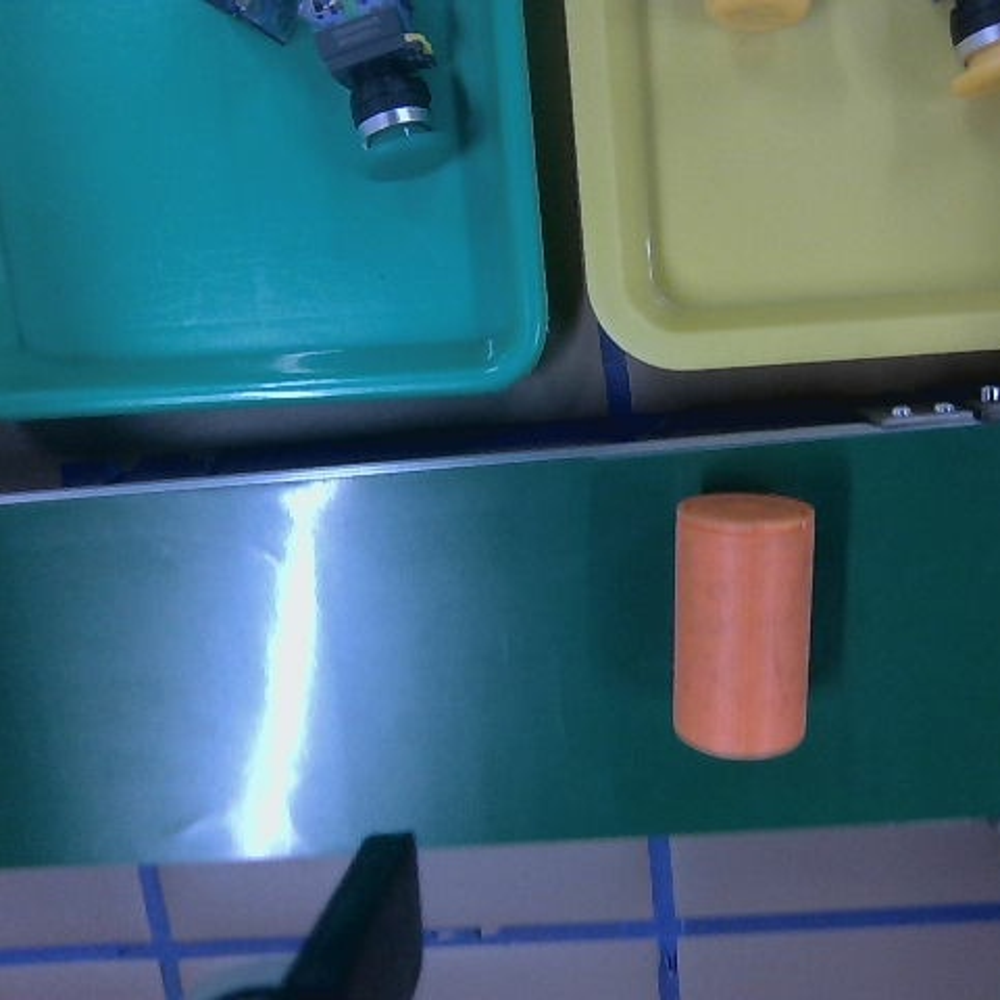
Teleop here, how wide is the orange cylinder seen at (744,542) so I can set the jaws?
To grasp the orange cylinder seen at (744,542), the gripper must open about 5 centimeters.
